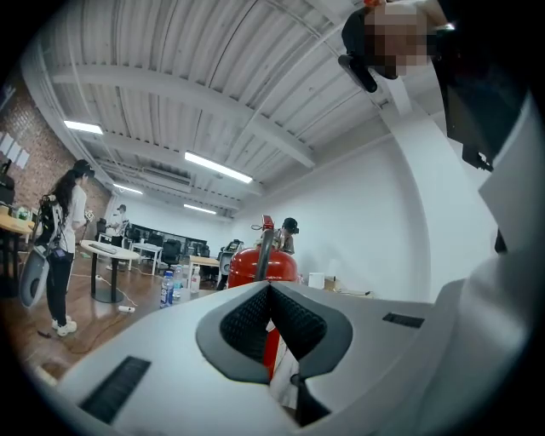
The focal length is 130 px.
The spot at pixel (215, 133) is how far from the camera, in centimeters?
195.9
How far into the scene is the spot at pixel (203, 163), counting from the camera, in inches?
73.8
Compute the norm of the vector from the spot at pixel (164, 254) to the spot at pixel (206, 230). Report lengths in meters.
1.902
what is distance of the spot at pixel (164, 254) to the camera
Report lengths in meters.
3.567
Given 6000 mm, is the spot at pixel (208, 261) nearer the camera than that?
Yes.
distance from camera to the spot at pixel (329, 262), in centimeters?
186.9
